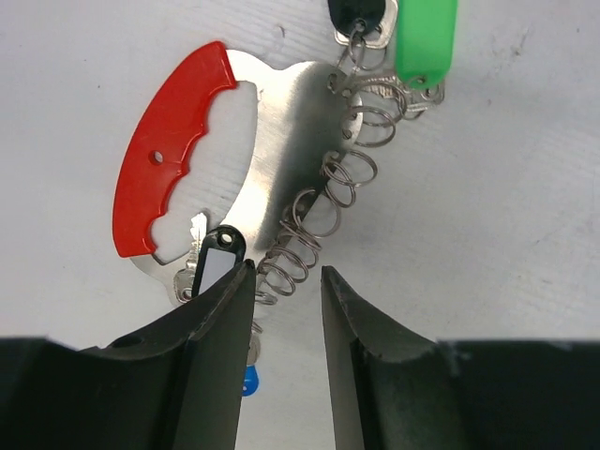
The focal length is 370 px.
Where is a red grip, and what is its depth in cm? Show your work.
Position in the image: (172, 126)
Opposite edges: (135, 132), (188, 158)
Size in the image = √((188 - 135)² + (158 - 132)²) = 59 px
True size ≈ 2.7 cm
Depth = focal length × true size / size in the image = 370 × 2.7 / 59 = 16.9 cm
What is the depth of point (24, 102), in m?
0.17
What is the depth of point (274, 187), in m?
0.17
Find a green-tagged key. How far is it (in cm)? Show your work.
Position in the image: (426, 21)
Opposite edges: (397, 42), (452, 45)
Size in the image = √((452 - 397)² + (45 - 42)²) = 55 px
True size ≈ 2.2 cm
Depth = focal length × true size / size in the image = 370 × 2.2 / 55 = 14.8 cm
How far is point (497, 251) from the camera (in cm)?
17.8
